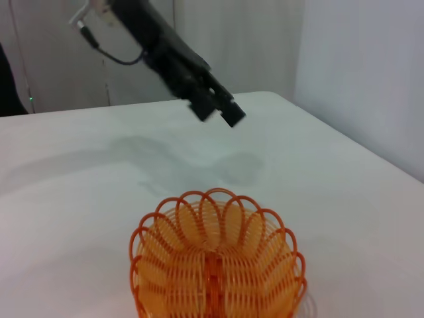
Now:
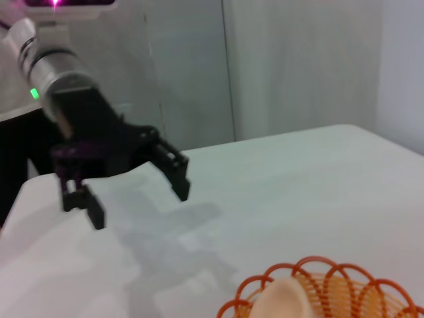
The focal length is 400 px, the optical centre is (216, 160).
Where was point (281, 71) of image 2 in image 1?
[223, 37]
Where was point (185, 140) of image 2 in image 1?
[127, 97]
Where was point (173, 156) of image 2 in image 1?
moved
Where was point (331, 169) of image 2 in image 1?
[251, 129]
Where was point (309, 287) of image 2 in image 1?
[212, 211]
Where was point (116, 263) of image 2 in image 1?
[54, 195]
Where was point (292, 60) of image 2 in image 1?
[234, 27]
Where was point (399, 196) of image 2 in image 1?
[300, 153]
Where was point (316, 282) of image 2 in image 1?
[218, 208]
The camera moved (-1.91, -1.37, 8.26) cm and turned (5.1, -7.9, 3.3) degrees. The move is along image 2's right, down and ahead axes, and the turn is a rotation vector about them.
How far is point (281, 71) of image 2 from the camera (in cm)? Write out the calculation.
Same point in image 1: (223, 37)
Lens distortion: small
With the camera's turn undone = (223, 37) rotated by (-5.1, 7.9, -3.3) degrees = (272, 72)
Parallax in x = 272 - 281 = -9 px, too small to triangulate
Depth ≈ 145.8 cm
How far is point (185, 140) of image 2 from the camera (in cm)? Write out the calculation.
Same point in image 1: (127, 97)
Lens distortion: small
With the camera's turn undone = (127, 97) rotated by (-5.1, 7.9, -3.3) degrees = (182, 138)
Parallax in x = 182 - 185 = -3 px, too small to triangulate
Depth ≈ 214.8 cm
